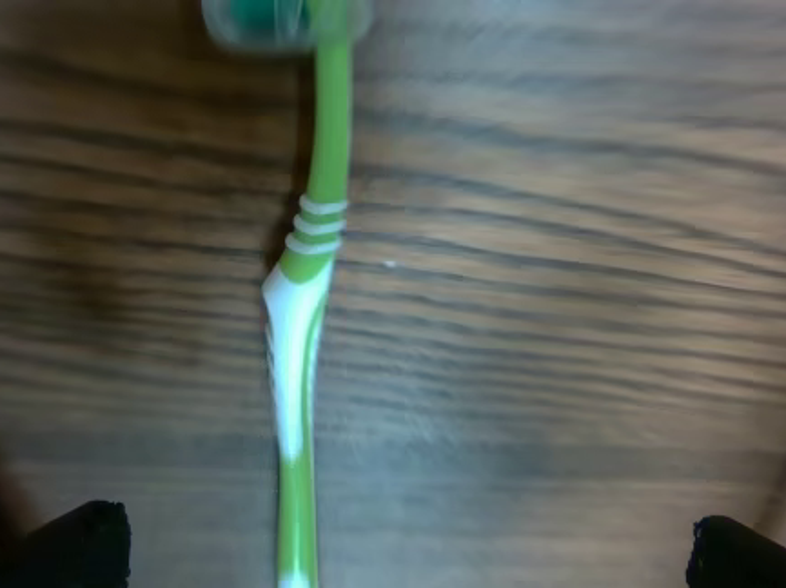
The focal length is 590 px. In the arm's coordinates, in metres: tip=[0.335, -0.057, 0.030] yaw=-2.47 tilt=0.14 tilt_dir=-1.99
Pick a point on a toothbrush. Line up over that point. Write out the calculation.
Toothbrush: pixel (298, 282)
Spot straight below the gripper: (380, 415)
Gap right in the picture ≈ -0.016 m
Gap up in the picture ≈ 0.033 m
Picture right, in the arm's axes = (cos(yaw), sin(yaw)) = (cos(-2.47), sin(-2.47)) = (-0.783, -0.622)
Picture up, in the arm's axes = (-sin(yaw), cos(yaw)) = (0.622, -0.783)
Move = gap right * picture right + gap up * picture up = -0.016 * (-0.783, -0.622) + 0.033 * (0.622, -0.783) = (0.033, -0.016) m
Target = tip + move = (0.335, -0.057) + (0.033, -0.016) = (0.368, -0.073) m
Length of the move = sqrt(0.033^2 + (-0.016)^2) = 0.037 m
Lined up to begin with (within 0.02 m)? 0.037 >= 0.02, so no
